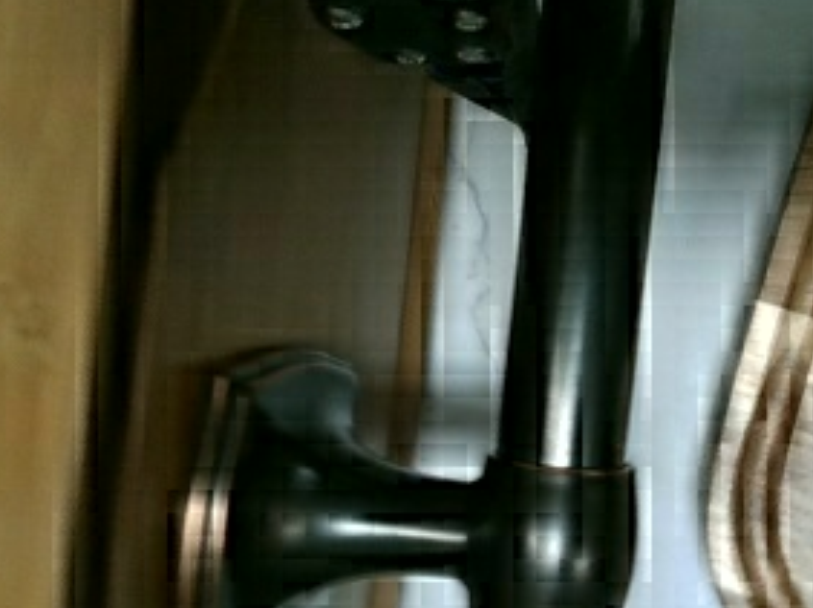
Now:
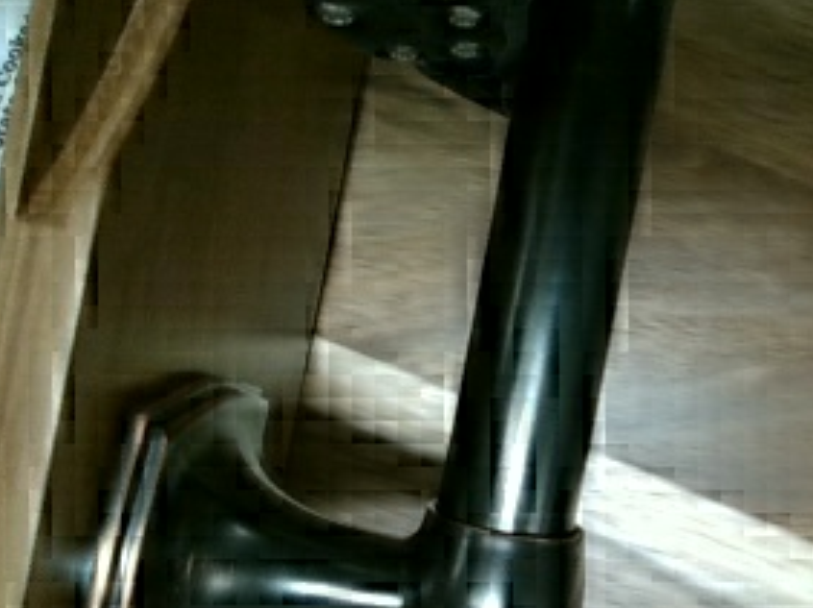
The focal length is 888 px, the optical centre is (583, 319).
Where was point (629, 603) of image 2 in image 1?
out of view
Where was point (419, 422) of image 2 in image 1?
out of view
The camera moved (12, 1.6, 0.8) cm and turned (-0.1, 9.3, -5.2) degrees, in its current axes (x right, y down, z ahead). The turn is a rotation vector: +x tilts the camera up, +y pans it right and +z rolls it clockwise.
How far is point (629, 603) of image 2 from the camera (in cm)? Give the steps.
Same point in image 1: out of view, so can't triangulate
Depth by eye: about 20.0 cm
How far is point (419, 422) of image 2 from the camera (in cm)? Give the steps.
Same point in image 1: out of view, so can't triangulate
Depth by eye: about 19.8 cm
